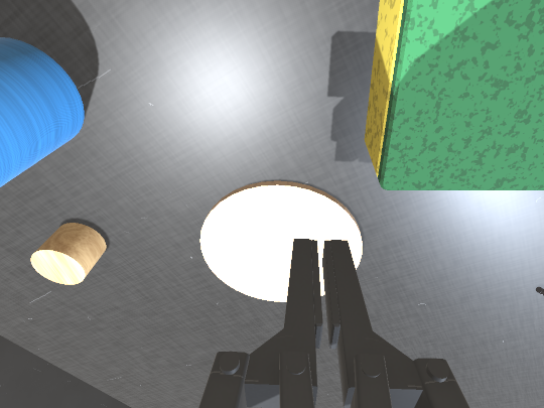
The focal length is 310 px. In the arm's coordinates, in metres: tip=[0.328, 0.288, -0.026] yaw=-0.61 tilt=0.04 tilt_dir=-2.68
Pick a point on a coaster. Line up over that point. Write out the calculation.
Coaster: at (267, 233)
Spot straight below the gripper: (316, 172)
Offset right in the image ~ -0.026 m
Offset up in the image ~ -0.040 m
Image right, in the arm's axes = (cos(yaw), sin(yaw)) = (cos(-0.61), sin(-0.61)) = (0.820, -0.573)
Image up, in the arm's axes = (-sin(yaw), cos(yaw)) = (0.573, 0.820)
Move = offset right * image right + offset up * image up = -0.026 * (0.820, -0.573) + (-0.040) * (0.573, 0.820) = (-0.044, -0.018) m
Target = tip + move = (0.328, 0.288) + (-0.044, -0.018) = (0.284, 0.270) m
Length of the move = sqrt((-0.044)**2 + (-0.018)**2) = 0.048 m
Already lined up (within 0.02 m)? 0.048 >= 0.02, so no
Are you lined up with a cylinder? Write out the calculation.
Cylinder: at (69, 254)
Spot straight below the gripper: (316, 172)
Offset right in the image ~ -0.133 m
Offset up in the image ~ -0.045 m
Image right, in the arm's axes = (cos(yaw), sin(yaw)) = (cos(-0.61), sin(-0.61)) = (0.820, -0.573)
Image up, in the arm's axes = (-sin(yaw), cos(yaw)) = (0.573, 0.820)
Move = offset right * image right + offset up * image up = -0.133 * (0.820, -0.573) + (-0.045) * (0.573, 0.820) = (-0.135, 0.039) m
Target = tip + move = (0.328, 0.288) + (-0.135, 0.039) = (0.193, 0.327) m
Length of the move = sqrt((-0.135)**2 + 0.039**2) = 0.141 m
Lined up (within 0.02 m)? 0.141 >= 0.02, so no
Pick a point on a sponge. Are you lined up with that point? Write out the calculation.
Sponge: at (492, 68)
Spot straight below the gripper: (316, 172)
Offset right in the image ~ 0.046 m
Offset up in the image ~ 0.061 m
Image right, in the arm's axes = (cos(yaw), sin(yaw)) = (cos(-0.61), sin(-0.61)) = (0.820, -0.573)
Image up, in the arm's axes = (-sin(yaw), cos(yaw)) = (0.573, 0.820)
Move = offset right * image right + offset up * image up = 0.046 * (0.820, -0.573) + 0.061 * (0.573, 0.820) = (0.073, 0.024) m
Target = tip + move = (0.328, 0.288) + (0.073, 0.024) = (0.401, 0.312) m
Length of the move = sqrt(0.073**2 + 0.024**2) = 0.077 m
Lined up (within 0.02 m)? 0.077 >= 0.02, so no
